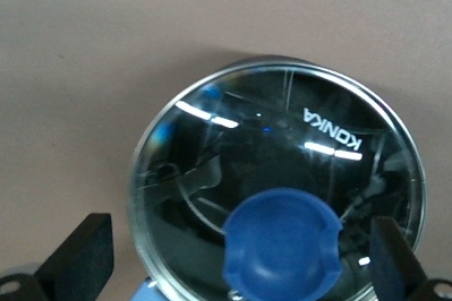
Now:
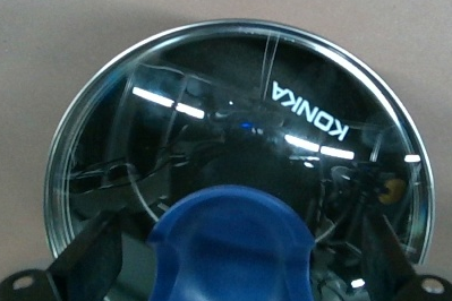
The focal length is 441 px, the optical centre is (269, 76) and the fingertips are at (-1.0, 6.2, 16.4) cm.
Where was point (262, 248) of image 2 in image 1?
[304, 231]
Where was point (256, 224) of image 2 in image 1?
[300, 215]
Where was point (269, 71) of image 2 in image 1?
[301, 100]
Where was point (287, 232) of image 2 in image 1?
[322, 220]
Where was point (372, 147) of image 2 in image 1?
[376, 150]
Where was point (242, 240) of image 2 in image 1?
[290, 226]
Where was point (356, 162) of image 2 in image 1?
[366, 164]
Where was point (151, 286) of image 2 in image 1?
[223, 262]
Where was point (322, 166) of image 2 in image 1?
[342, 170]
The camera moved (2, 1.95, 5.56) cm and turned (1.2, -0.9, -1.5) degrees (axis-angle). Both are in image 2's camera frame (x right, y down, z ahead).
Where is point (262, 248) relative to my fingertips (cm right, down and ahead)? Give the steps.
In image 1: (304, 231)
Lens distortion: small
With the camera's turn undone = (304, 231) rotated by (-1.2, 0.9, 1.5) degrees = (307, 243)
Shift in x = 307 − 262 = 45 px
Pixels from centre = 307 − 269 = 38 px
Depth = (focal length × move right − pixels from centre × move ahead) / shift = (441 × 2 − 38 × 5.56) / 45 = (882 − 211.28) / 45 = 670.72 / 45 = 14.9 cm
Right of the camera = (x − centre x) × depth / focal length = (262 − 269) × 14.9 / 441 = -0.2 cm
Down from the camera = (y − centre y) × depth / focal length = (248 − 76) × 14.9 / 441 = 5.8 cm
From the fingertips = (right, down, depth) − fingertips = (-0.2, 5.8, 14.9) − (-1.0, 6.2, 16.4) = (0.8, -0.4, -1.5) cm
Is that point where the fingertips would close? yes
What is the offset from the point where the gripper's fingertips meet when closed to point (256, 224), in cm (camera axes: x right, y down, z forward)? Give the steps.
In image 1: (300, 215)
Lens distortion: small
With the camera's turn undone = (300, 215) rotated by (-1.2, 0.9, 1.5) degrees = (303, 226)
Shift in x = 303 − 256 = 47 px
Pixels from centre = 303 − 269 = 34 px
Depth = (focal length × move right − pixels from centre × move ahead) / shift = (441 × 2 − 34 × 5.56) / 47 = (882 − 189.04) / 47 = 692.96 / 47 = 14.7 cm
Right of the camera = (x − centre x) × depth / focal length = (256 − 269) × 14.7 / 441 = -0.4 cm
Down from the camera = (y − centre y) × depth / focal length = (224 − 76) × 14.7 / 441 = 4.9 cm
From the fingertips = (right, down, depth) − fingertips = (-0.4, 4.9, 14.7) − (-1.0, 6.2, 16.4) = (0.6, -1.3, -1.7) cm
Is that point where the fingertips would close? maybe
